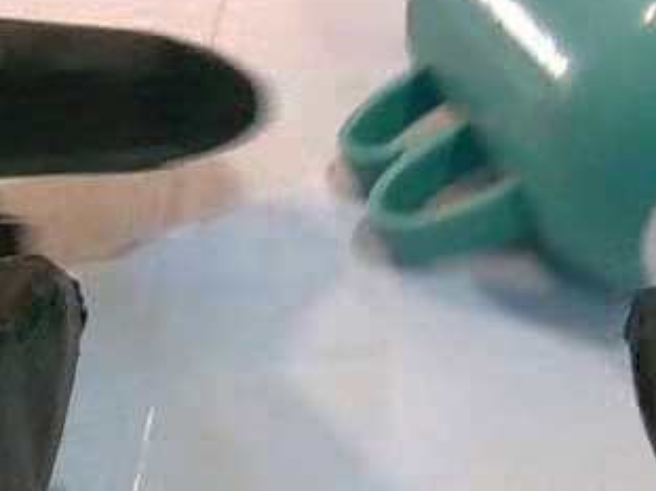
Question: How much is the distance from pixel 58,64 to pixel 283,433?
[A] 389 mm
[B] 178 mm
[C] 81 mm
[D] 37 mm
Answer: [C]

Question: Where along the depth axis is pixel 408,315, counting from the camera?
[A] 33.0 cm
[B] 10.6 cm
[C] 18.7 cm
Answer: [C]

